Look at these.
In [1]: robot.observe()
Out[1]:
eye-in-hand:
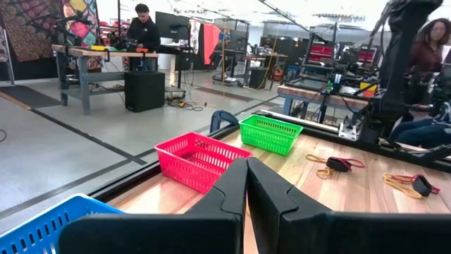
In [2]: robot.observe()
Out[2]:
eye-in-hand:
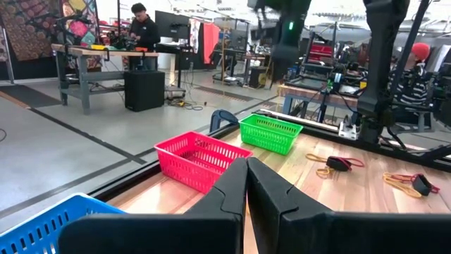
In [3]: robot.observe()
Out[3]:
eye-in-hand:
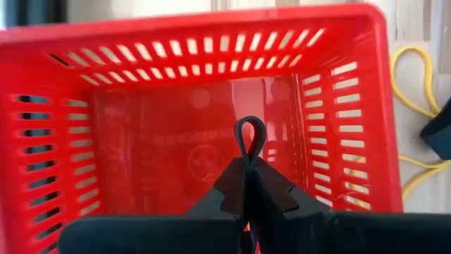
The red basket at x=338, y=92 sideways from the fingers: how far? 4.4 cm right
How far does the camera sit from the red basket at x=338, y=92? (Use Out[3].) about 10.9 cm
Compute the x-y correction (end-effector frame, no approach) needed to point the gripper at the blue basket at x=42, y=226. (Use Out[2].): 20.0 cm left / 11.8 cm down
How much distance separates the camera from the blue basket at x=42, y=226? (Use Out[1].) about 23.3 cm
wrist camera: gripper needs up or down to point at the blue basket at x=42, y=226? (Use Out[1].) down
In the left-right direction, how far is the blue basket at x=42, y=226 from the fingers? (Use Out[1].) 20.0 cm left
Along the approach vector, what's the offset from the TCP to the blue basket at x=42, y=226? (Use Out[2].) about 8.7 cm
